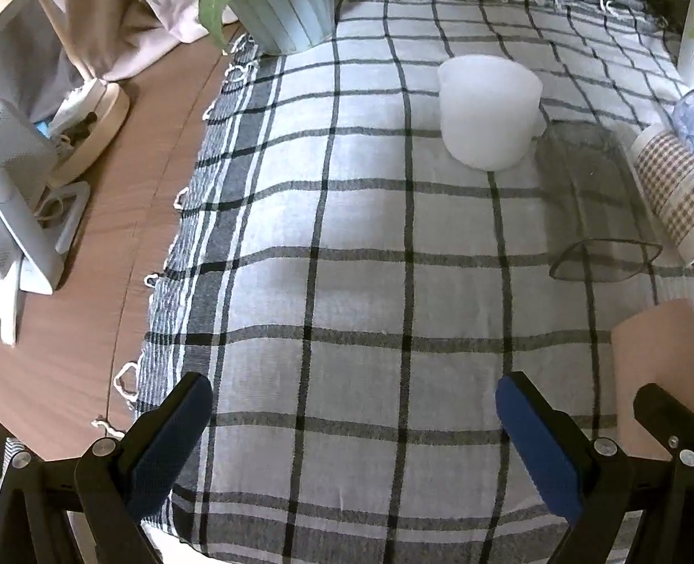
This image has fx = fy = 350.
Q1. Give the 3D distance separating the surface at (x=363, y=34) and the surface at (x=322, y=201). Write numbers in words.
A1. Twenty-three centimetres.

Q2. Of the two, the white cup located at (x=488, y=111) and the checked cloth located at (x=358, y=260), which is closest to the camera?
A2. The white cup.

Q3. Is the surface at (x=232, y=393) at a shallower depth than the surface at (x=322, y=201)? Return a boolean.
A3. True

Q4. Estimate the true distance between the white cup located at (x=488, y=111) and the blue sunflower pot located at (x=285, y=1). Write numbers in words.
A4. Twenty-four centimetres.

Q5. Ranking the round wooden table located at (x=94, y=289) and the surface at (x=177, y=332) by distance from the camera, which comes out farther?
A5. The round wooden table located at (x=94, y=289).

Q6. Find out if the blue sunflower pot located at (x=285, y=1) is farther than 50 centimetres from the camera
Return a boolean.
A6. False

